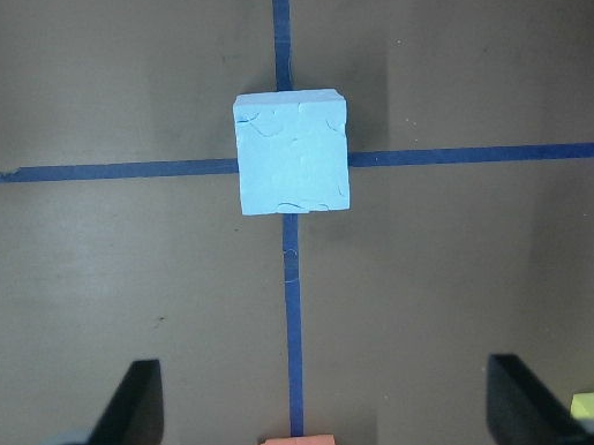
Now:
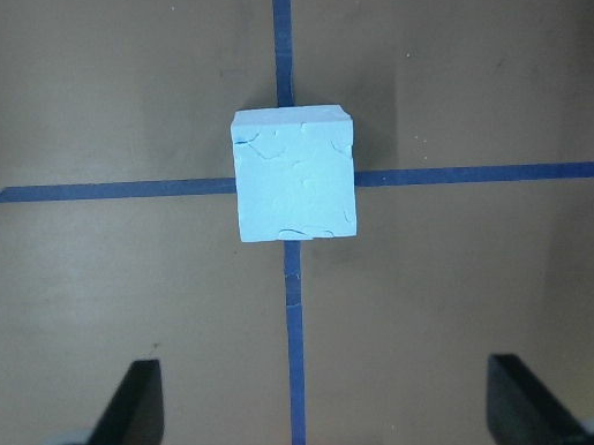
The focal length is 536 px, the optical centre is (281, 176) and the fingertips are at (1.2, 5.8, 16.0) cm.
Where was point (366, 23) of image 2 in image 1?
[359, 11]
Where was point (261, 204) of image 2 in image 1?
[261, 179]
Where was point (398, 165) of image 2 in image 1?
[389, 146]
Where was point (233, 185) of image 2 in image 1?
[234, 164]
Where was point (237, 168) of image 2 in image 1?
[238, 146]
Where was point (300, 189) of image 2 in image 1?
[298, 165]
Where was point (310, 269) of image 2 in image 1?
[307, 245]
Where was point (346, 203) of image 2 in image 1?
[340, 178]
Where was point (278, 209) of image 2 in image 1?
[277, 183]
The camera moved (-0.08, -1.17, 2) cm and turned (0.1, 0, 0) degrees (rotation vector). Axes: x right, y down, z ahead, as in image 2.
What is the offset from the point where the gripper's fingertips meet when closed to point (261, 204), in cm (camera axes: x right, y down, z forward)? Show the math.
Match in image 1: (261, 179)
Lens distortion: small
Without the rotation = (261, 179) rotated by (-0.1, 0, 0) degrees = (261, 180)
Parallax in y = 180 - 204 = -24 px
Pixels from centre = 180 - 176 = 4 px
Depth = (focal length * move down - pixels from centre * move ahead) / parallax = (536 * (-1.17) - 4 * 2) / (-24) = (-627.12 - 8) / (-24) = -635.12 / (-24) = 26.5 cm
Right of the camera = (x - centre x) * depth / focal length = (261 - 281) * 26.5 / 536 = -1.0 cm
Down from the camera = (y - centre y) * depth / focal length = (204 - 176) * 26.5 / 536 = 1.4 cm
From the fingertips = (right, down, depth) - fingertips = (-1.0, 1.4, 26.5) - (1.2, 5.8, 16.0) = (-2.2, -4.4, 10.5) cm
If I closed now, would that point be between the fingertips? no
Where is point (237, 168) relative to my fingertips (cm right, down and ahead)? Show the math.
Match in image 1: (238, 146)
Lens distortion: small
Without the rotation = (238, 146) rotated by (-0.1, 0, 0) degrees = (238, 147)
Parallax in y = 147 - 168 = -21 px
Pixels from centre = 147 - 176 = -29 px
Depth = (focal length * move down - pixels from centre * move ahead) / parallax = (536 * (-1.17) - (-29) * 2) / (-21) = (-627.12 - (-58)) / (-21) = -569.12 / (-21) = 27.1 cm
Right of the camera = (x - centre x) * depth / focal length = (237 - 281) * 27.1 / 536 = -2.2 cm
Down from the camera = (y - centre y) * depth / focal length = (168 - 176) * 27.1 / 536 = -0.4 cm
From the fingertips = (right, down, depth) - fingertips = (-2.2, -0.4, 27.1) - (1.2, 5.8, 16.0) = (-3.4, -6.2, 11.1) cm
If I closed now, would that point be between the fingertips? no
